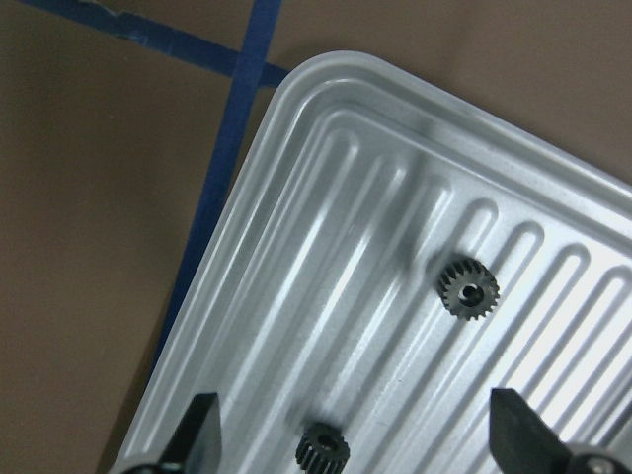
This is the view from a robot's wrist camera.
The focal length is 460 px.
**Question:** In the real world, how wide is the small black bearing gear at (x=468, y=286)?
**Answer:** ~21 mm.

